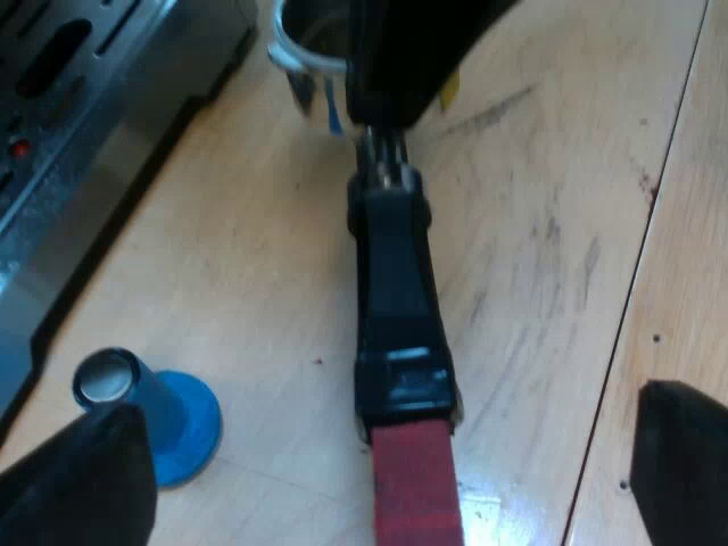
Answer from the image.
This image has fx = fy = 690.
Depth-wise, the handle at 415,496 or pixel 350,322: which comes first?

The handle at 415,496, I think.

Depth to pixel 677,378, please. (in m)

0.304m or so.

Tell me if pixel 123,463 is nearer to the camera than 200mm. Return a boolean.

true

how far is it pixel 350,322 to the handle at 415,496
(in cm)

Roughly 17.3cm in a straight line.

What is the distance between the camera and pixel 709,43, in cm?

About 40.0cm from the camera.

